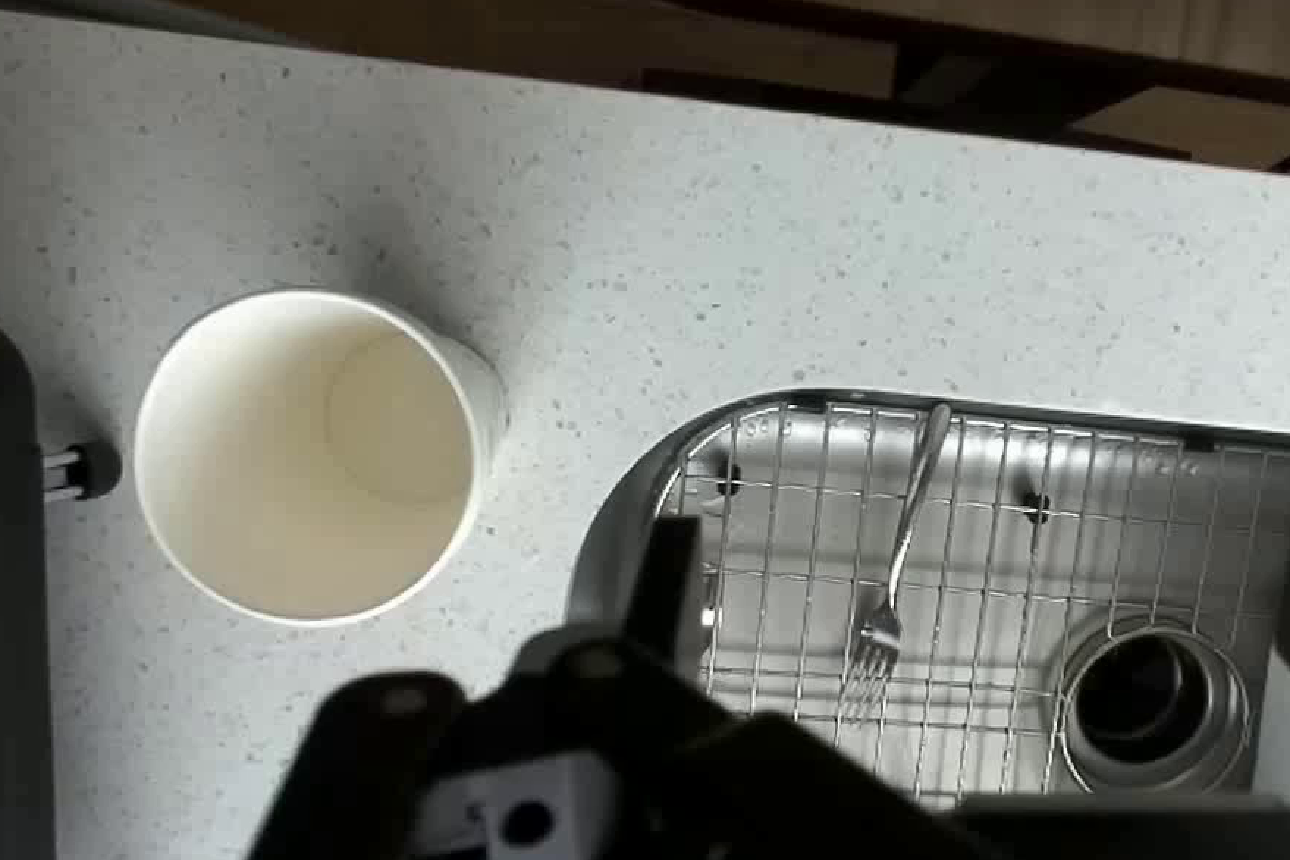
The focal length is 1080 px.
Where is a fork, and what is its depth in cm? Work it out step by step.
Location: (879, 628)
Edge pixels: (861, 712), (923, 425)
Size in pixels = √((923 - 861)² + (712 - 425)²) = 294 px
Real size ≈ 18.4 cm
Distance = focal length · real size / size in pixels = 1080 · 18.4 / 294 = 67.6 cm
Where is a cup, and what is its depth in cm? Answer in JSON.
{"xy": [319, 430], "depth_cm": 37.5}
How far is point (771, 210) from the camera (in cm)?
40.0
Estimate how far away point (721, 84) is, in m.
1.204
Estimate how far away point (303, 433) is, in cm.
36.3
